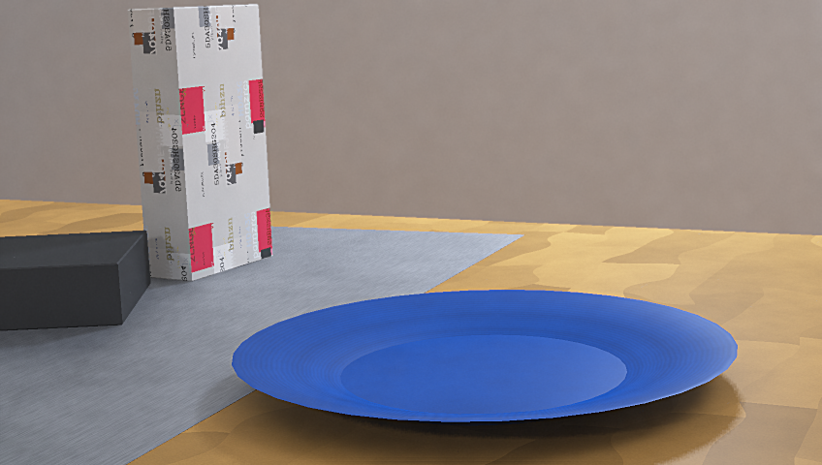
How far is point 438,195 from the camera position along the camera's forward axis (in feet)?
13.95

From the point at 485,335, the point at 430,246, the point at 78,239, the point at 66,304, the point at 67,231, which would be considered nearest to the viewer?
the point at 485,335

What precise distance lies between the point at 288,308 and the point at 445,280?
0.12 meters

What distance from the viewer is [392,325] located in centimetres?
71.1

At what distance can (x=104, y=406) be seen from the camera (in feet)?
2.03

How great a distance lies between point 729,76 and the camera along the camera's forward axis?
150.98 inches

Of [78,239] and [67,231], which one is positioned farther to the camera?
[67,231]

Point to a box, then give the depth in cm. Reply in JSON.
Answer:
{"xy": [201, 138], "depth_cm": 89.3}

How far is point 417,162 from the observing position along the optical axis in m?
4.26

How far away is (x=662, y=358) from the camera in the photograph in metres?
0.63

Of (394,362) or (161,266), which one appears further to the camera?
(161,266)

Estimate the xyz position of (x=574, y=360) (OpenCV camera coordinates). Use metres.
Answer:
(0.080, 0.063, 0.650)

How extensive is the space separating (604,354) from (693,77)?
333.5 cm

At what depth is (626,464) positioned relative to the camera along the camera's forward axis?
517mm

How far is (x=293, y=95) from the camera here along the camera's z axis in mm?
4390

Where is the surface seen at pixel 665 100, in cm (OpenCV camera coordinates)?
(74.7, -38.9, 391.8)

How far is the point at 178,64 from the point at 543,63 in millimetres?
3246

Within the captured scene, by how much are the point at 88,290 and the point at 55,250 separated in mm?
61
